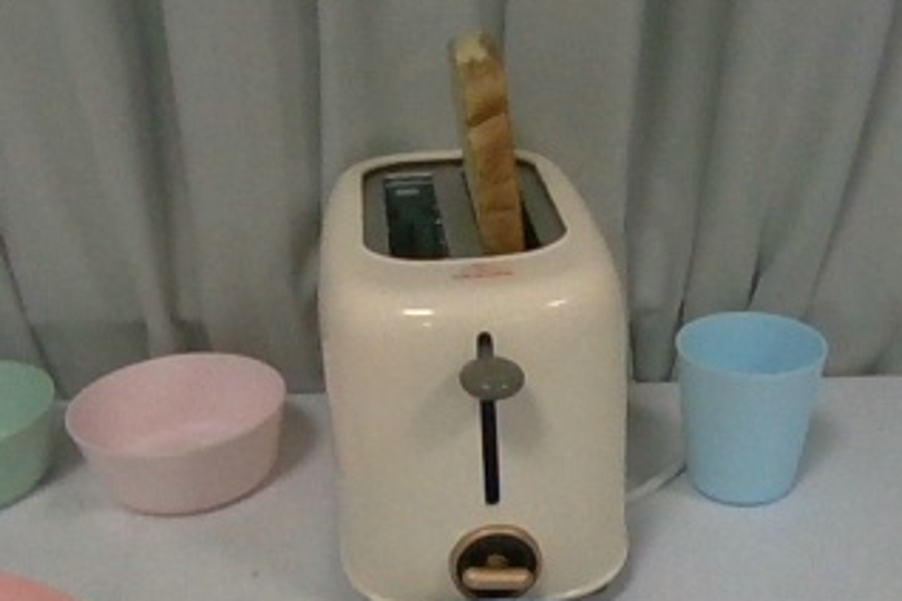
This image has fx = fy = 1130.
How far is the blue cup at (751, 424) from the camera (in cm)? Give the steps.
Real size ≈ 10.8 cm
Opposite edges: (751, 313), (751, 503)
Apparent size = 503 - 313 = 190 px
Depth = focal length * real size / apparent size = 1130 * 10.8 / 190 = 64.2 cm
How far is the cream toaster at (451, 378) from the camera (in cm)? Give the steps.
Real size ≈ 12.5 cm
Opposite edges: (327, 387), (627, 367)
Apparent size = sqrt((627 - 327)^2 + (387 - 367)^2) = 301 px
Depth = focal length * real size / apparent size = 1130 * 12.5 / 301 = 46.9 cm
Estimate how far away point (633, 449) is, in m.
0.652
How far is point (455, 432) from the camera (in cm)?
45.6
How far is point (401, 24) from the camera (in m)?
0.586
